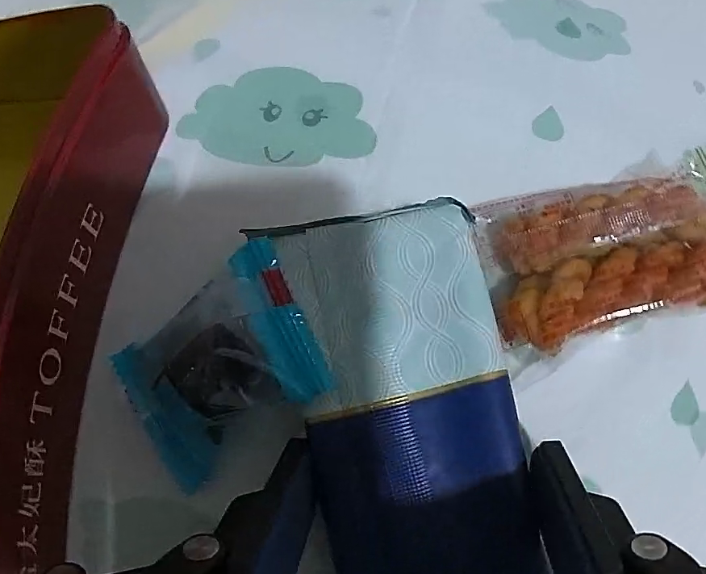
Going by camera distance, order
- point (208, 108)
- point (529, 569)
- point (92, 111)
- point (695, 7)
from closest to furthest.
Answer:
point (529, 569)
point (92, 111)
point (208, 108)
point (695, 7)

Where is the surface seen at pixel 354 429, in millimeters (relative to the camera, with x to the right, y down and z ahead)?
(0, 32, 109)

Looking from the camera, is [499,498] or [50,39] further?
[50,39]

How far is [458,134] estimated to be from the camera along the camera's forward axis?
0.158 metres

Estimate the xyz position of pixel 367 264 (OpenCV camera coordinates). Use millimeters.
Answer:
(3, -5, 119)

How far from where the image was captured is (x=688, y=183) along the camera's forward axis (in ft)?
0.427

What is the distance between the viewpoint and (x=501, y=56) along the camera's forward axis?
0.560 feet

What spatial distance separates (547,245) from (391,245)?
0.043 meters

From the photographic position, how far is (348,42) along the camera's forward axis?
17.3 centimetres

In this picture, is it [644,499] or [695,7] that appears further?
[695,7]

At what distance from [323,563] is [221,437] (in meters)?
0.043

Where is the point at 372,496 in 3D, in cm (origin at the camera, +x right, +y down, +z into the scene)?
(0.3, 4.6, 10.3)

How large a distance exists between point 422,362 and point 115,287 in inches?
3.86

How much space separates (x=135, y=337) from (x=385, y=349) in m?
0.077

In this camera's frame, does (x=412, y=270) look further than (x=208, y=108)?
No

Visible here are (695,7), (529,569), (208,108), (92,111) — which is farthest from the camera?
(695,7)

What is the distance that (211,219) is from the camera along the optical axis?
150 mm

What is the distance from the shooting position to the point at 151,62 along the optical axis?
17.5cm

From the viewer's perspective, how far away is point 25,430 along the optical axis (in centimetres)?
10.2

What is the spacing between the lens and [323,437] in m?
0.111

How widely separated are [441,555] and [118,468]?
93 mm

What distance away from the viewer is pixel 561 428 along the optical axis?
126 millimetres

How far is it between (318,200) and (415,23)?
89 millimetres
